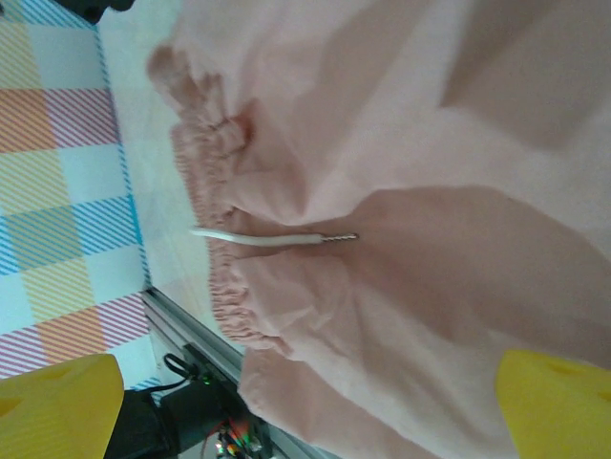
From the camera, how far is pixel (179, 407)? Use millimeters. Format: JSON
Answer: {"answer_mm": 393}
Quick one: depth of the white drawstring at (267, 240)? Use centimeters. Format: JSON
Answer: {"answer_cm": 19.4}
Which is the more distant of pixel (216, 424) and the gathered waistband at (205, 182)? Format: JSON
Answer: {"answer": "pixel (216, 424)"}
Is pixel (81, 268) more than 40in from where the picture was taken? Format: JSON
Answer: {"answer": false}
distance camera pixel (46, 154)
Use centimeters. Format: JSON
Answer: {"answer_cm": 56.3}
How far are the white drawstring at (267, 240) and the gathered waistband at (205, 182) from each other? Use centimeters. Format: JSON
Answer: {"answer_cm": 6.1}
